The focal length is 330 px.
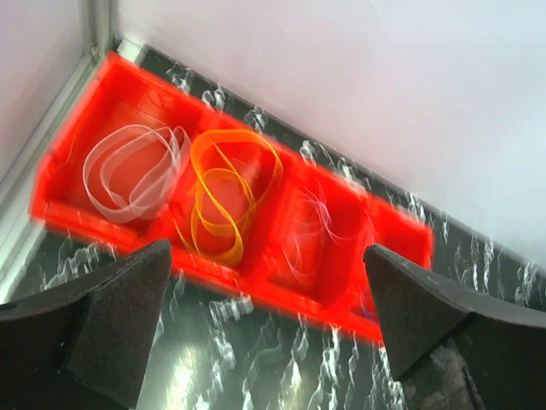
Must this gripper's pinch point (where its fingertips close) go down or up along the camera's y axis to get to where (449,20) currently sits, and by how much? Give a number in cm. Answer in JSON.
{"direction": "up", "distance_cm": 18.3}

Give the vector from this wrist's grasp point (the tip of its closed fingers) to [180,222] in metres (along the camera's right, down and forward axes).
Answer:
(-0.096, -0.004, 0.196)

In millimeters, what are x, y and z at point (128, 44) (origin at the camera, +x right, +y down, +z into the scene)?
(-193, -216, 436)

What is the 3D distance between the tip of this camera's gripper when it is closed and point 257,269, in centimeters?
24.4

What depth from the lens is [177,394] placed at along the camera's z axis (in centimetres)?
37.8

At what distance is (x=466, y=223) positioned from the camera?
2.075ft

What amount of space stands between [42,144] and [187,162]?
7.37 inches

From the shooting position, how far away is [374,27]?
1.038 feet

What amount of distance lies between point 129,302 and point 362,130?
0.425m

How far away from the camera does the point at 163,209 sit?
13.48 inches

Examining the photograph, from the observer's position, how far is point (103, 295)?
0.090 metres

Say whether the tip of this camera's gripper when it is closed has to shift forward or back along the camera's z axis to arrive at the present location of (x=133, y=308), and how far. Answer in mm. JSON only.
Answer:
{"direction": "back", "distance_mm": 41}

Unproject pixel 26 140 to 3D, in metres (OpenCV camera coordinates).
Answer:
(-0.277, -0.075, 0.367)

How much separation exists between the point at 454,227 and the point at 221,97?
19.72 inches

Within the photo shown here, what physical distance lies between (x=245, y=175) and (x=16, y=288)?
285 mm

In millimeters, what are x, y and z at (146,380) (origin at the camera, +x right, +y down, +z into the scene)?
(-142, 192, 366)

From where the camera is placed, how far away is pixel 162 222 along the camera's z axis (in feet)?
1.113

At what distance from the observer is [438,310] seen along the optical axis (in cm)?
8.6

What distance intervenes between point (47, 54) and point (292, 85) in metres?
0.268

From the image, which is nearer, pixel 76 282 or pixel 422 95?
pixel 76 282

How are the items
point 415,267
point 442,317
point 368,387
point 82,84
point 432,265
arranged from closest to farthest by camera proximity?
point 442,317 → point 415,267 → point 82,84 → point 368,387 → point 432,265

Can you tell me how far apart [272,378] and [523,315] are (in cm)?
41.3

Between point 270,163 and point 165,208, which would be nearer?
point 165,208

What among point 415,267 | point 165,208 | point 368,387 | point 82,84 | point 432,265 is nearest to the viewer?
point 415,267

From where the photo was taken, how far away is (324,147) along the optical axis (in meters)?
0.538

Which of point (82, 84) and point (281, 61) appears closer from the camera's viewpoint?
point (281, 61)

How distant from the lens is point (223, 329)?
0.415m
